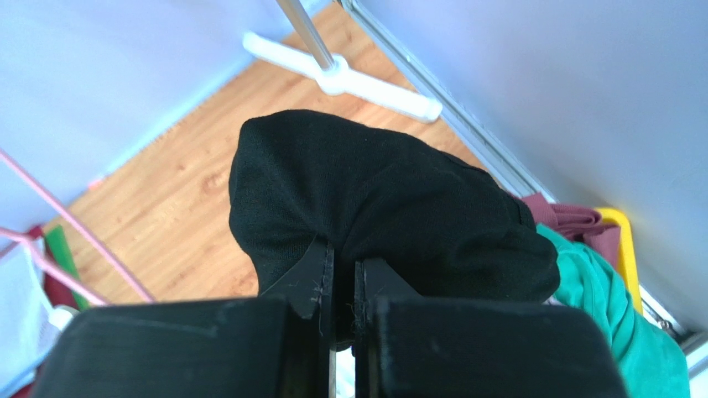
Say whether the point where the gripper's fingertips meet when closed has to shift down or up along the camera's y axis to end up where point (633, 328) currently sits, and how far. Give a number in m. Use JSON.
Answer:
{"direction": "down", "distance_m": 0.104}

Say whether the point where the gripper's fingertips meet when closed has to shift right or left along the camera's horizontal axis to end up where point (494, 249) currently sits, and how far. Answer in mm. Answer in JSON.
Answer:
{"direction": "right", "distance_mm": 52}

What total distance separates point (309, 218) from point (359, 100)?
1.592 feet

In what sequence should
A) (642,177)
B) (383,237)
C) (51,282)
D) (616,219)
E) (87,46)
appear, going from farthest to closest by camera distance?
(51,282) > (87,46) > (616,219) > (642,177) > (383,237)

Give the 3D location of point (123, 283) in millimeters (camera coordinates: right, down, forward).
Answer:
(-384, 146, 601)

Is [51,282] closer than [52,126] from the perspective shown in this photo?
No

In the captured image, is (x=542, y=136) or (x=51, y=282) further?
(x=51, y=282)

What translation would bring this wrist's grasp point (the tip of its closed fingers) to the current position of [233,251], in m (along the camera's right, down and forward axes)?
(-0.183, 0.068, 0.414)

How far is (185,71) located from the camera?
0.612 meters

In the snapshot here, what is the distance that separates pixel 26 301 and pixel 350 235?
78.4 cm

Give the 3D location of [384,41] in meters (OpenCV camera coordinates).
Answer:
(0.060, -0.263, 0.600)

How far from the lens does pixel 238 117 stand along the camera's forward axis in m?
0.625

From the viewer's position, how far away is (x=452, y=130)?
1.710 ft

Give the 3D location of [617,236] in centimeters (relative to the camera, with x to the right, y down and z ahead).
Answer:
(27.7, 4.0, 36.5)

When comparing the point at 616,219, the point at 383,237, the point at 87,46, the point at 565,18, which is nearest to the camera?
the point at 383,237

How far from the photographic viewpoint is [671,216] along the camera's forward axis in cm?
32.4

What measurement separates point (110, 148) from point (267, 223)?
66.5 centimetres

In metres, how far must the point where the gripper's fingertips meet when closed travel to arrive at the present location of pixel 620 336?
0.317

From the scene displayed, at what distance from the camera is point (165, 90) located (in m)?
0.618

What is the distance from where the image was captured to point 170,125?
66.0 cm

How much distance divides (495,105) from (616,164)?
0.552 ft

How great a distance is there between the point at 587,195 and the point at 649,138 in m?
0.137

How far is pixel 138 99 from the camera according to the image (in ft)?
1.969

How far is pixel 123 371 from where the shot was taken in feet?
0.101

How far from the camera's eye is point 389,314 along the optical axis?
3.4cm

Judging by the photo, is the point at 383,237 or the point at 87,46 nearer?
the point at 383,237

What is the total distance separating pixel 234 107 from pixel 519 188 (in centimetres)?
48.3
